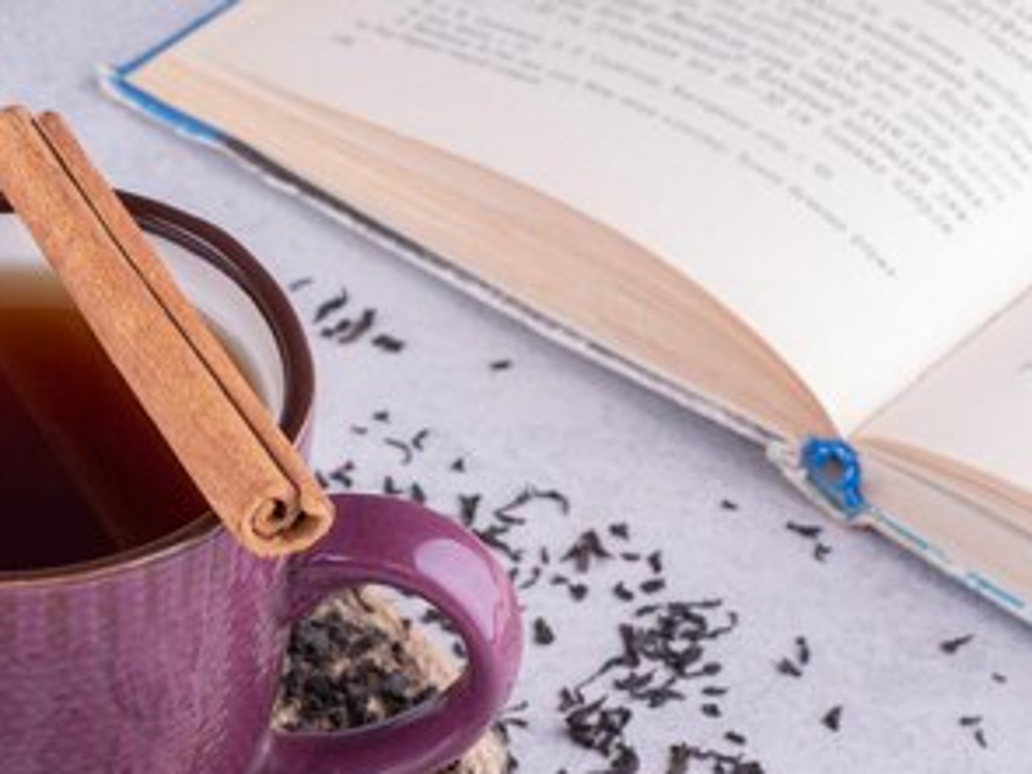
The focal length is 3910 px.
Straight-line distance, the purple ceramic cup at x=61, y=670 to the cinnamon stick at x=155, y=334: forty-nine millimetres.
The breadth of the cinnamon stick is about fourteen millimetres.
The image puts the purple ceramic cup at a depth of five hundred forty-nine millimetres.
The distance between the lens and the cup handle is five hundred ninety-two millimetres.
